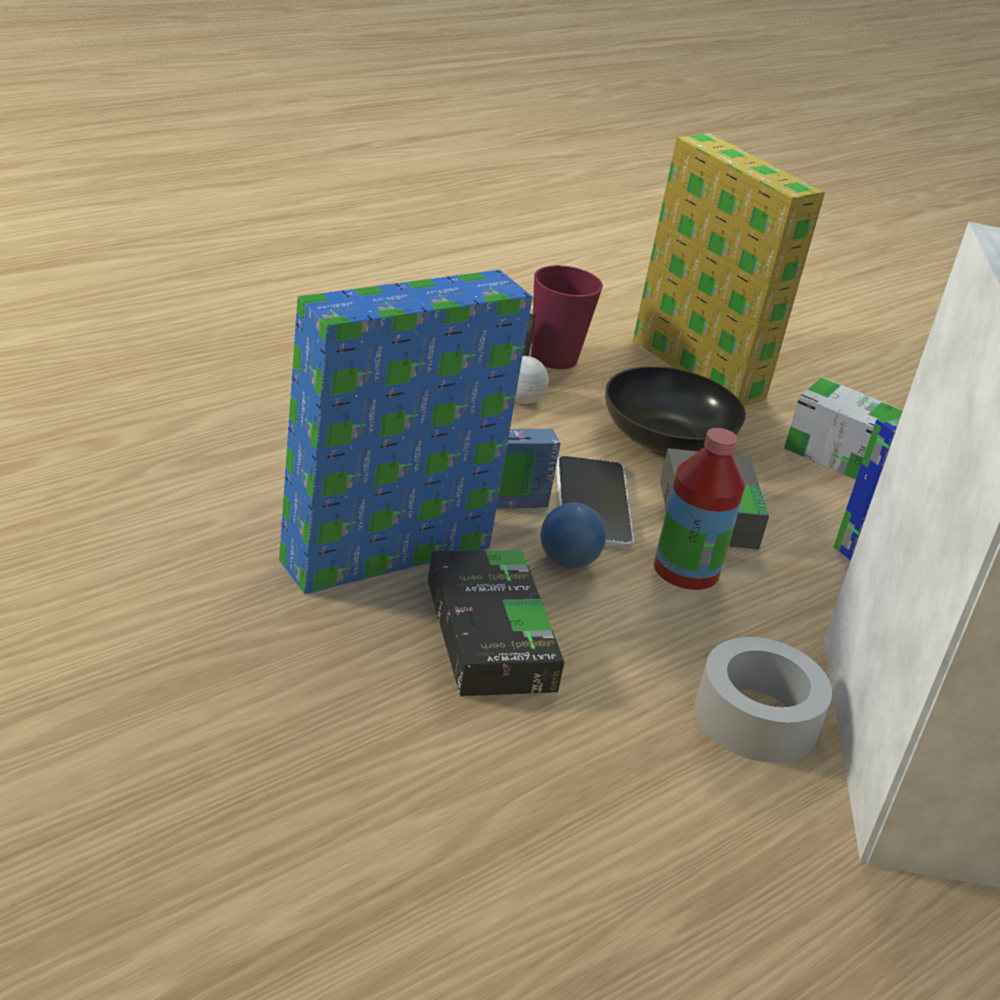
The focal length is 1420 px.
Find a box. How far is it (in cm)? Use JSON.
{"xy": [529, 468], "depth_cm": 149.0}
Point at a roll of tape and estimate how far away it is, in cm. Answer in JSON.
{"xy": [755, 720], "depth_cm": 122.0}
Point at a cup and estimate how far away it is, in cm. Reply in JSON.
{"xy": [562, 313], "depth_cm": 173.8}
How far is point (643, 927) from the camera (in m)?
1.07
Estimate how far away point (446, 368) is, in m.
1.28
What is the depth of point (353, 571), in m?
1.36
